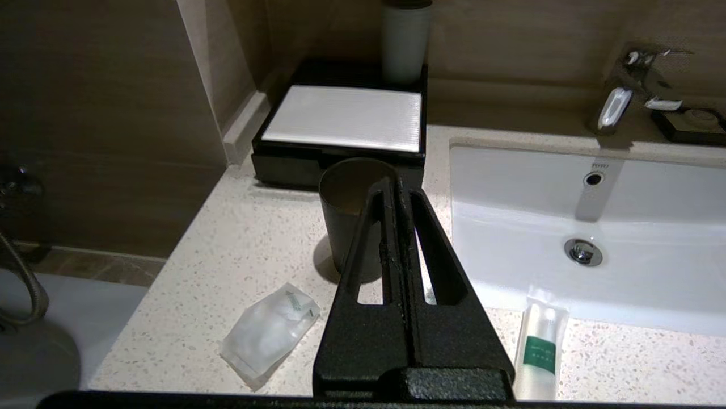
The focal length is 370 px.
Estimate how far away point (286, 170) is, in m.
0.460
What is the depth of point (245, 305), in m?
0.365
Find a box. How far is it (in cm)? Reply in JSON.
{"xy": [340, 119], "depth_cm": 48.2}
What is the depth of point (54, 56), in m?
0.436
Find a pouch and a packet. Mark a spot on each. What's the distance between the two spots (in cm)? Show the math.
Pouch: at (269, 335), depth ≈ 32.3 cm
Packet: at (538, 352), depth ≈ 31.5 cm
Offset in the image plane ≈ 23.3 cm
Depth offset = 32.3 − 31.5 = 0.8 cm
Total distance = √(offset in the image plane² + depth offset²) = √(23.3² + 0.8²) = 23.3 cm
